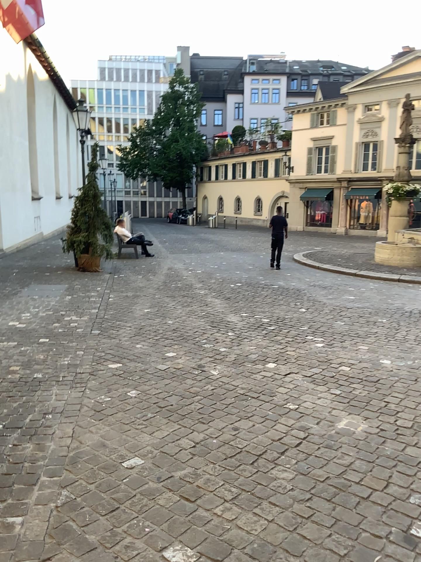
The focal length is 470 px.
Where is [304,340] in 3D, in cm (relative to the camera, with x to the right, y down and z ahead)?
(100, 68, 489)

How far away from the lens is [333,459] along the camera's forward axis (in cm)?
249

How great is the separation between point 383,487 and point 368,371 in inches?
70.6

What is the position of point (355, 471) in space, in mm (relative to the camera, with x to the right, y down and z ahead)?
(738, 998, 2365)

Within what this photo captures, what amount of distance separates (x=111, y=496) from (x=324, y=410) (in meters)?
1.58

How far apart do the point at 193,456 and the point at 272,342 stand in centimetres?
244

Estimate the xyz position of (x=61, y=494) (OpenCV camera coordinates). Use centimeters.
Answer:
(-68, 101, 215)

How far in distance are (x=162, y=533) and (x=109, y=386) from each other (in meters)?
1.77

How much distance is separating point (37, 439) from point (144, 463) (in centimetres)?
70

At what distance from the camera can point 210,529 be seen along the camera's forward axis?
192cm

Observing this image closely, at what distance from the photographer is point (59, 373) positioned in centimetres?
382

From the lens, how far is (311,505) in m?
2.09

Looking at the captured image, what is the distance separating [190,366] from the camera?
406 cm

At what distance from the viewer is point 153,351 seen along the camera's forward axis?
14.7ft

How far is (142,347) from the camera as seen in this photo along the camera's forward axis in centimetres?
462

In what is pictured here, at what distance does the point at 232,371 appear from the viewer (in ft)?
13.0

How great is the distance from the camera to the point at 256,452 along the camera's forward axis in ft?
8.40
